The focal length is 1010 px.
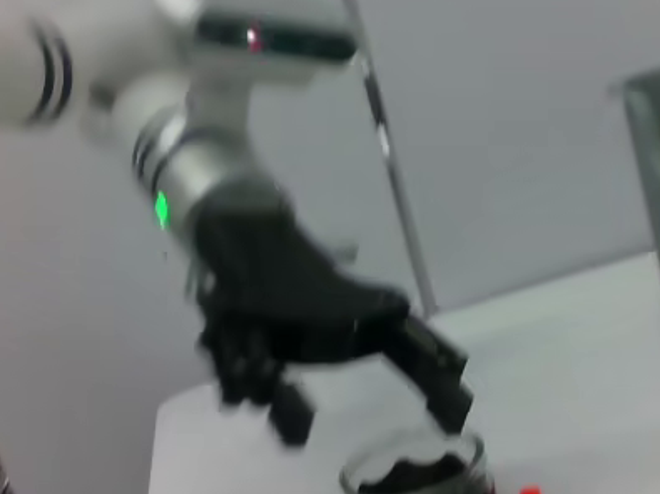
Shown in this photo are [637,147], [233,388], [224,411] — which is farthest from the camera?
[224,411]

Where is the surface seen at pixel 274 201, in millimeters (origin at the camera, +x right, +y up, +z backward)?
(-28, 23, -512)

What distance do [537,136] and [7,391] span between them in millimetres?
495

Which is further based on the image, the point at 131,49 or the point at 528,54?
the point at 528,54

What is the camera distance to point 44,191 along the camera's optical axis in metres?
0.83

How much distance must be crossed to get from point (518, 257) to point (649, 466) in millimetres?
342

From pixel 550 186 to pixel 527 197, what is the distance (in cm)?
2.2

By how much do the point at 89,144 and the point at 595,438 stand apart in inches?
18.03

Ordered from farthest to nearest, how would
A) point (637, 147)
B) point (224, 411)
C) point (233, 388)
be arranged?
point (224, 411), point (637, 147), point (233, 388)

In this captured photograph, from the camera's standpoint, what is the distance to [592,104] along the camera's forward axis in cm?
83.9

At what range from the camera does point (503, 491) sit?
1.849 feet

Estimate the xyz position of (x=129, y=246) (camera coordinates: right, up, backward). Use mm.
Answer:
(-164, 1, -846)

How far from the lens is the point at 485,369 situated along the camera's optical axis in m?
0.73

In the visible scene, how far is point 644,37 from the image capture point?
82.8 centimetres

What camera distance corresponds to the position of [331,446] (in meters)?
0.68

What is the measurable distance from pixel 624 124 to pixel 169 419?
1.463 feet

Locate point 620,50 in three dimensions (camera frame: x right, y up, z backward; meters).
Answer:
(0.242, 0.164, -0.830)

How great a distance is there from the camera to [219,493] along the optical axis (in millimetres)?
658

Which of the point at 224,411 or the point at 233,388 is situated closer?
the point at 233,388

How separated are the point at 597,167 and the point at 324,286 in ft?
1.46

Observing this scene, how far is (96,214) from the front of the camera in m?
0.84

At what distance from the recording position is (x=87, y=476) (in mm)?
902

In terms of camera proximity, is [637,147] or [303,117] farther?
[303,117]
